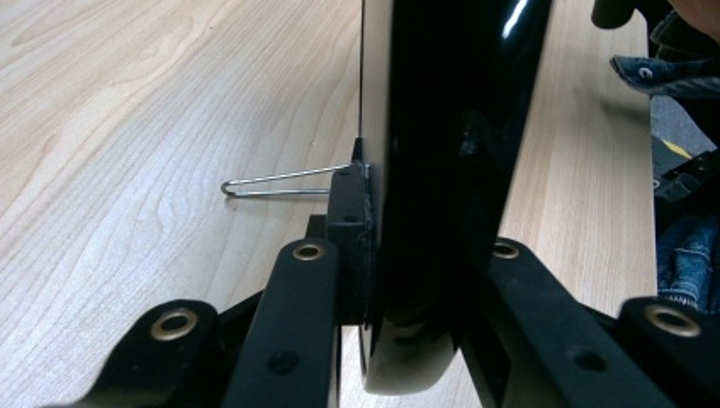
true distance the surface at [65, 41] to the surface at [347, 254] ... 24.9 centimeters
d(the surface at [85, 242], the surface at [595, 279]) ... 28.0 centimeters
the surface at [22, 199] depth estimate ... 17.6 centimeters
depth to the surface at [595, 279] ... 22.3 centimeters
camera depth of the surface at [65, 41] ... 22.3 centimeters
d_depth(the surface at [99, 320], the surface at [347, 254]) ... 7.3 centimeters
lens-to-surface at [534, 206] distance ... 23.9 centimeters
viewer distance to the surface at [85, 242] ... 17.3 centimeters
